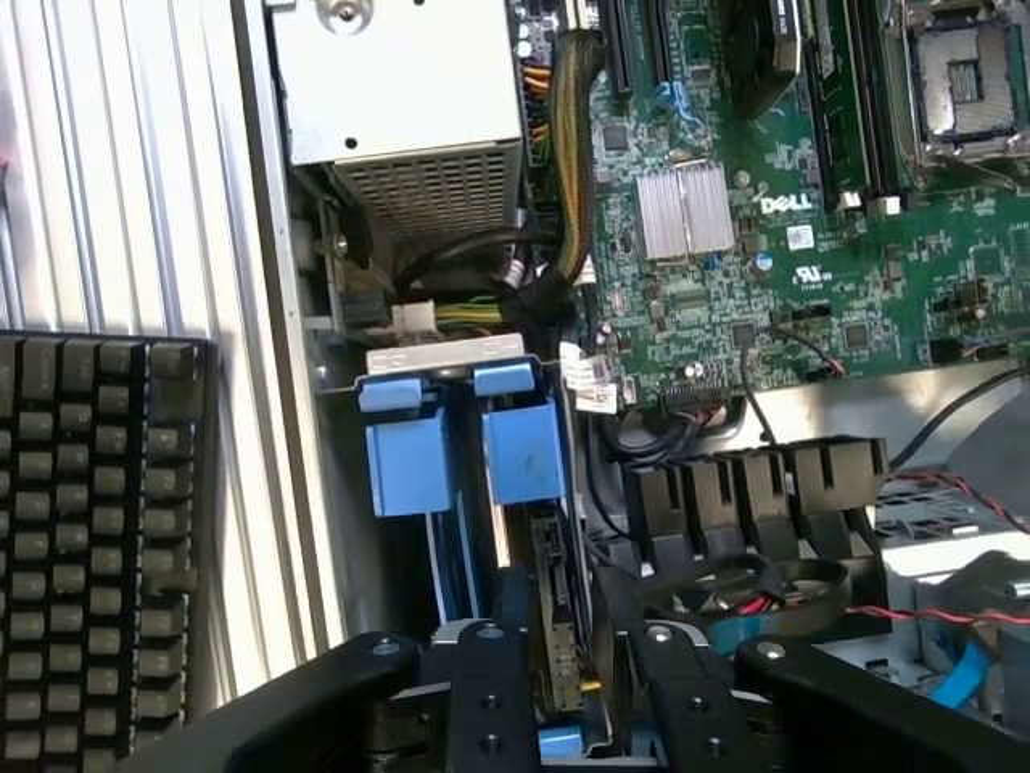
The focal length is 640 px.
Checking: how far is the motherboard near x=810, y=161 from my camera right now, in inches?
About 12.7 in from the camera.

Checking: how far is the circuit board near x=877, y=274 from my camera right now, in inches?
About 12.8 in from the camera.

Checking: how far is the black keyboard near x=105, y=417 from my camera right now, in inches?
About 11.9 in from the camera.

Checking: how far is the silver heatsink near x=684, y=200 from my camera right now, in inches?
About 12.3 in from the camera.

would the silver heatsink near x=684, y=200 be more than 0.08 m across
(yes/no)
no

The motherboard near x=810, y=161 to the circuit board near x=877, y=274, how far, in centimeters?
6.8 cm or so.

